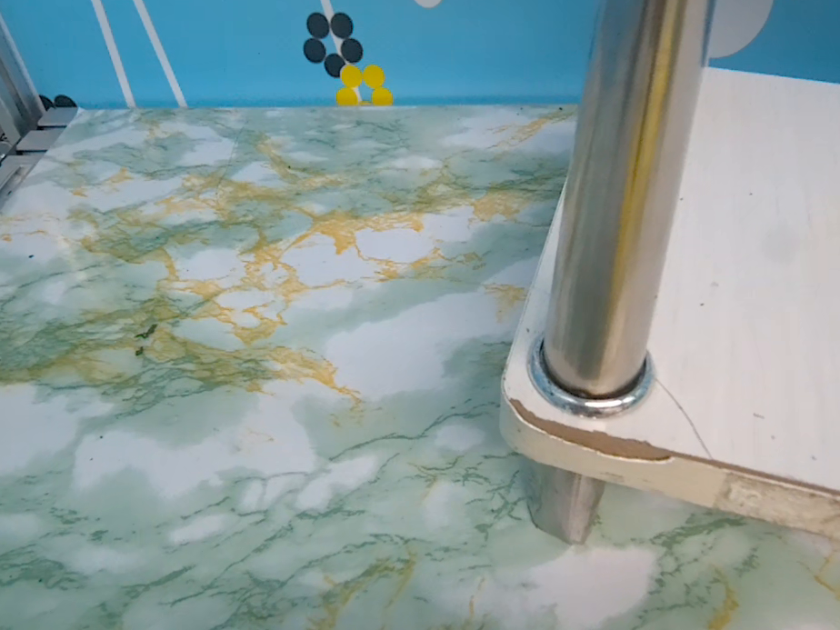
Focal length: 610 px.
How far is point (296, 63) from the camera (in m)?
0.407
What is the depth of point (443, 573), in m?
0.190
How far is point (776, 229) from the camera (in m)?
0.191
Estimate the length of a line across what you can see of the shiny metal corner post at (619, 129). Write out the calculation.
Real size ≈ 1.9 cm
Edge pixels: (578, 123), (688, 141)
Size in pixels = √((688 - 578)² + (141 - 123)²) = 111 px
